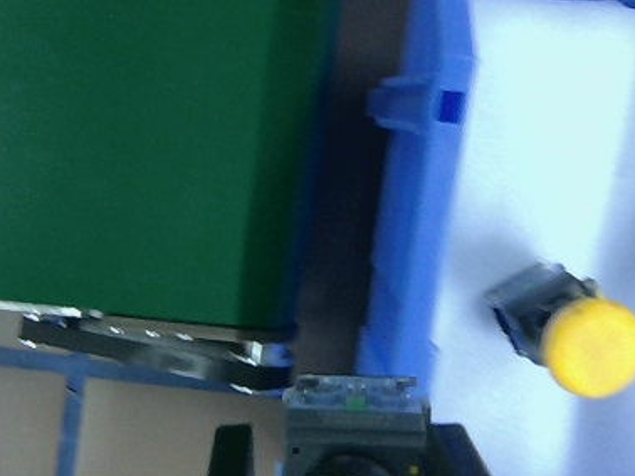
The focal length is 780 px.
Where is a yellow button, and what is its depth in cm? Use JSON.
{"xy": [593, 343], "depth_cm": 31.3}
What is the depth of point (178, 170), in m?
0.316
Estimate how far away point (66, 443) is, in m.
0.402
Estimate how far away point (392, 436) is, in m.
0.153
